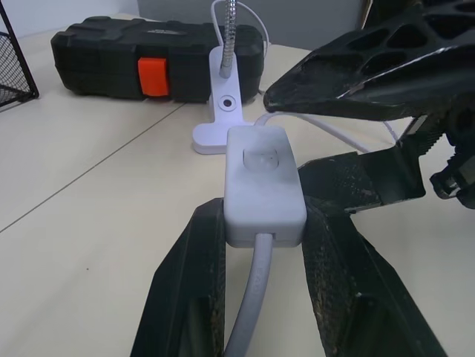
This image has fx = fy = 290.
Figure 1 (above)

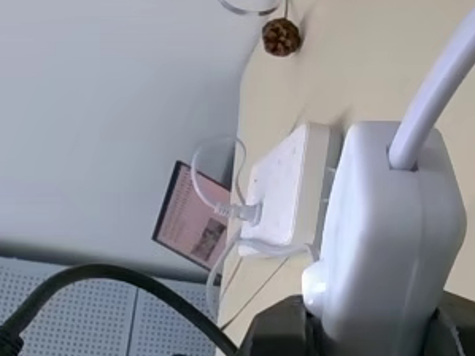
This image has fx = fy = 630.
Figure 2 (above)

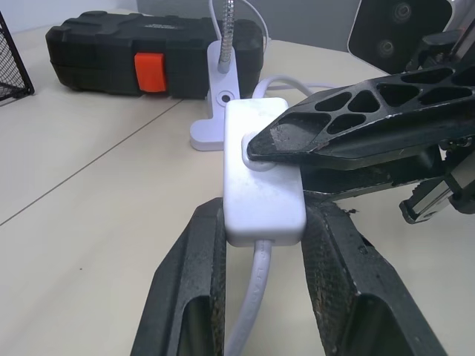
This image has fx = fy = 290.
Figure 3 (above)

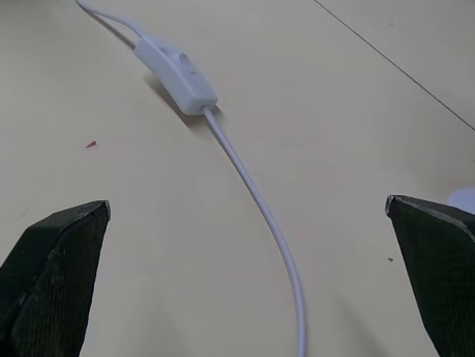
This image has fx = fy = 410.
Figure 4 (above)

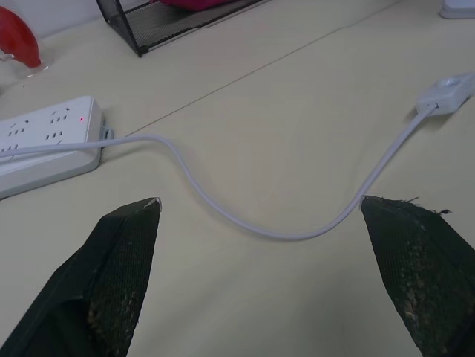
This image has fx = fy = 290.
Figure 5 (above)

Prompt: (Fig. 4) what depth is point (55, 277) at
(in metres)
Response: I'd estimate 0.068 meters.

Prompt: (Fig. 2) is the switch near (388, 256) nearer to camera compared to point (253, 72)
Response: Yes.

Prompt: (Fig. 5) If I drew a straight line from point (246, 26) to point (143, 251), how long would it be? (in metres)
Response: Just about 0.409 meters.

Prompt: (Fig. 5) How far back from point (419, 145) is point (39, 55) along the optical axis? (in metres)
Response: Roughly 0.227 meters.

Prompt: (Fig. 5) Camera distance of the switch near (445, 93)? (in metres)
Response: About 0.202 meters from the camera.

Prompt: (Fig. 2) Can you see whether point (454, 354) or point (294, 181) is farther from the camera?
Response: Point (294, 181) is farther.

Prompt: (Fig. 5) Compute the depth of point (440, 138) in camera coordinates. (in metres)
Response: Estimated at 0.211 meters.

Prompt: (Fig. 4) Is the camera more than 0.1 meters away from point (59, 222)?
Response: No.

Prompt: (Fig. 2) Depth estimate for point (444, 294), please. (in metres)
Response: The camera is 0.084 meters from point (444, 294).

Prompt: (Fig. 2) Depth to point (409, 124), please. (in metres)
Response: Looks like 0.076 meters.

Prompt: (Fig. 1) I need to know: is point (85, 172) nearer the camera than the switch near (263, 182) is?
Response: No.

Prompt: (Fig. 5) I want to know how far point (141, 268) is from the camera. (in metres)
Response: Point (141, 268) sits about 0.082 meters away.

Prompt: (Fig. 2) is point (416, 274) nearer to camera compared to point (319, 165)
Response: Yes.

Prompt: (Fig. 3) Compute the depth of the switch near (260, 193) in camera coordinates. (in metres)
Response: Looks like 0.086 meters.

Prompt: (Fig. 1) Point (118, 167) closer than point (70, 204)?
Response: No.

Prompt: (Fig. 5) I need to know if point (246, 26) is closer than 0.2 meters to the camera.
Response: No.

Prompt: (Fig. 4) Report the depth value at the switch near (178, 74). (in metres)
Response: Roughly 0.229 meters from the viewpoint.

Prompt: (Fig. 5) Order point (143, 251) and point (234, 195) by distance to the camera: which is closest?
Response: Point (143, 251) is closer to the camera.

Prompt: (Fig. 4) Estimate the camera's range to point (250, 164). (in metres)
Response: About 0.229 meters.

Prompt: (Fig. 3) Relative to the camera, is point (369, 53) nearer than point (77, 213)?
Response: Yes.

